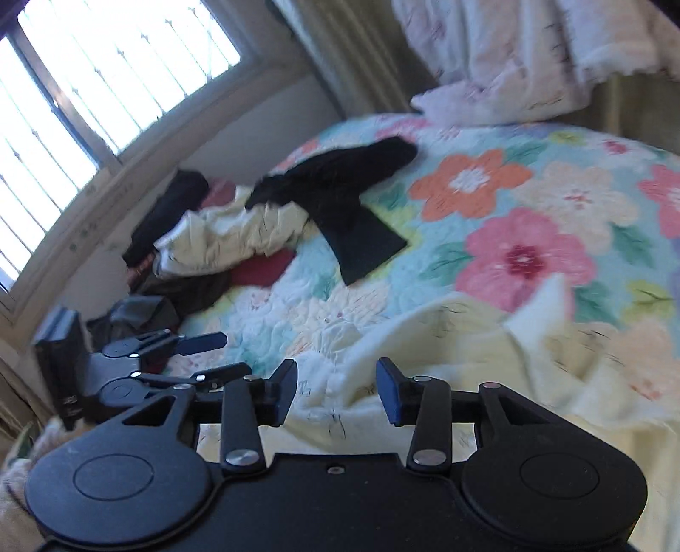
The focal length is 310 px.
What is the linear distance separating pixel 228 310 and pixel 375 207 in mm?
291

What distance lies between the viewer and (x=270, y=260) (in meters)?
0.524

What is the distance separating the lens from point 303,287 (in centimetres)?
44.9

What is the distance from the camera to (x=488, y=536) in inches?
1.35

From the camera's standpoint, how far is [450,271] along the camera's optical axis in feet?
1.106

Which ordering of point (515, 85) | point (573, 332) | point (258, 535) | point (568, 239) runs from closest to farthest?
point (258, 535) < point (573, 332) < point (568, 239) < point (515, 85)

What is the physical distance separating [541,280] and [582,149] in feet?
0.896

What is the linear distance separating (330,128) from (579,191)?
710 millimetres

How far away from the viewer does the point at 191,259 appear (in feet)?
1.754

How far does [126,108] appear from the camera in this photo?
2.924 feet

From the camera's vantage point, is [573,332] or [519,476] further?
[573,332]

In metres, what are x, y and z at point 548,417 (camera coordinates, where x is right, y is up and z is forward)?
(0.056, -0.033, 0.064)

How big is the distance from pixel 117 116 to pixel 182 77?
0.316m

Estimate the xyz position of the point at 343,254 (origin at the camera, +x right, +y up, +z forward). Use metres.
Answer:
(0.012, 0.057, 0.446)

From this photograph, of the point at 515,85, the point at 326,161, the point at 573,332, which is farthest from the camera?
the point at 326,161

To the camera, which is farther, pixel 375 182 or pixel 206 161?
pixel 206 161

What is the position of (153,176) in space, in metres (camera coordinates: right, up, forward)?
(-0.639, 0.413, 0.917)

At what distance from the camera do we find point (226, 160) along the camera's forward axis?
3.420ft

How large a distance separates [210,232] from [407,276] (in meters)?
0.357

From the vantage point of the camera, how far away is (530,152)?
38.2 centimetres

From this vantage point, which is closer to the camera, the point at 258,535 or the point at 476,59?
the point at 258,535

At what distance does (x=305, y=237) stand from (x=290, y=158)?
1.341 feet

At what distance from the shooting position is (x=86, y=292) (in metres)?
0.908
